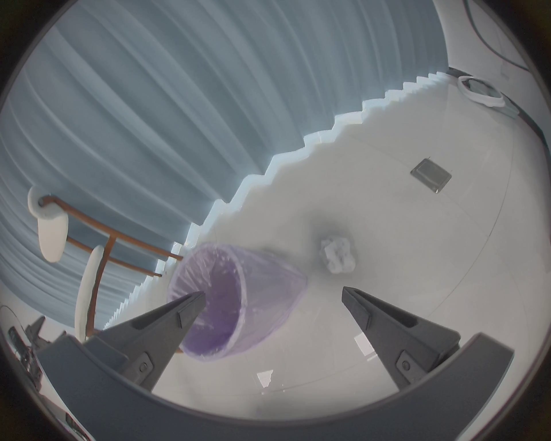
Taking the surface at (x=316, y=254) as the reference, how far behind it is the surface at (x=289, y=194) in depth? In metres, please. 0.16
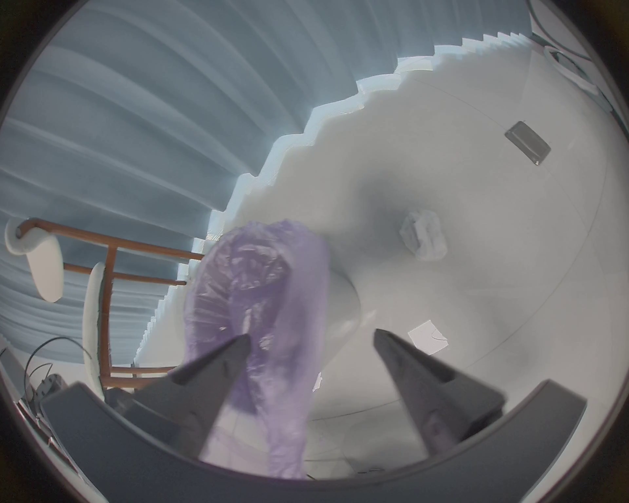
Taking the surface at (x=353, y=397) as the reference, how far behind it is the surface at (x=369, y=132) in depth? In metres, please. 0.11
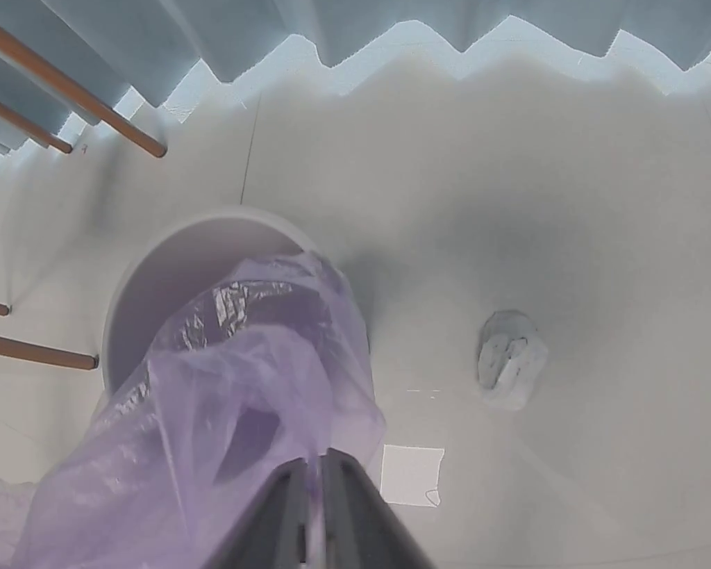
Taking the surface at (x=129, y=282) as the reference, how far behind it is the surface at (x=355, y=101) in depth? In metres, please. 0.28
